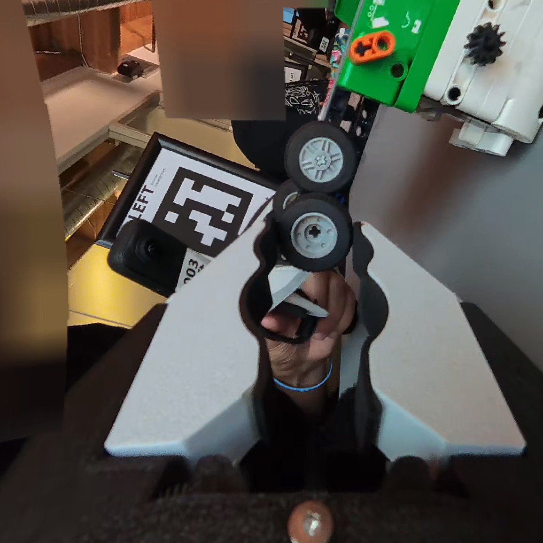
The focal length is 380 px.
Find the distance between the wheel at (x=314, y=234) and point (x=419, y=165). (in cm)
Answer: 19.0 centimetres
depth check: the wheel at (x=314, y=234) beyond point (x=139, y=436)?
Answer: yes
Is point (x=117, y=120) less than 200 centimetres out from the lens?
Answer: no
